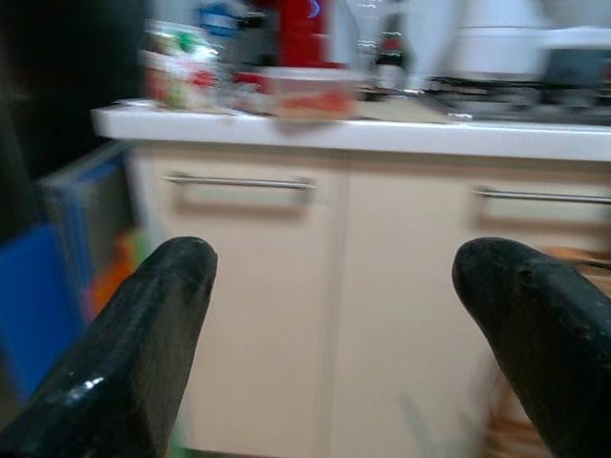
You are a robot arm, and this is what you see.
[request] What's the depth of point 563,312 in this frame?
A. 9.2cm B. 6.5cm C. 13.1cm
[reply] B.
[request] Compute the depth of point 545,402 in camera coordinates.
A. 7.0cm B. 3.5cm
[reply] A.
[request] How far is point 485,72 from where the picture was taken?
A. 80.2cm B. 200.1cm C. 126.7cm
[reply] A.
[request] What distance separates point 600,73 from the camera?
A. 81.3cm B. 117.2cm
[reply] A.
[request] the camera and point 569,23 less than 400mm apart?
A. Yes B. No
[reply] B.
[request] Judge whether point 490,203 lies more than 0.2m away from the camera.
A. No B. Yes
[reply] B.
